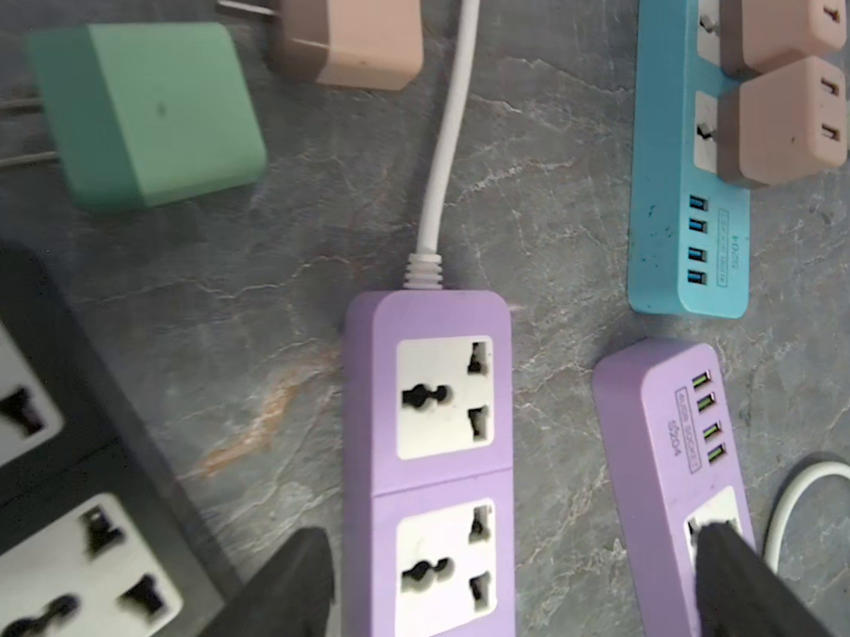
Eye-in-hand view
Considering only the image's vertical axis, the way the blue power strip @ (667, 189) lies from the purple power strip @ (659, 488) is up.
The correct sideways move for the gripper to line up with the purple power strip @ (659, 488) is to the right.
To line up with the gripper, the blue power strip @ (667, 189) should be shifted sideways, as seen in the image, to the left.
